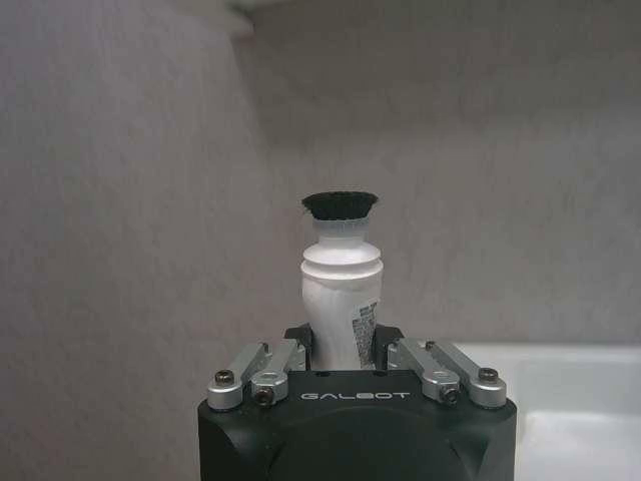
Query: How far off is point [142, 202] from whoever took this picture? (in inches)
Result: 20.4 in
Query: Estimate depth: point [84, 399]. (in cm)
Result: 64.4 cm
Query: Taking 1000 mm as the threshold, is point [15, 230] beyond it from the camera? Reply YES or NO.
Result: NO
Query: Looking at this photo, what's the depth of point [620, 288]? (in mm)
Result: 404 mm
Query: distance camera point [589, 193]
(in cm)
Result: 39.0 cm
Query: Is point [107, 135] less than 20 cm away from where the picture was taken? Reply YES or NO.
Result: NO
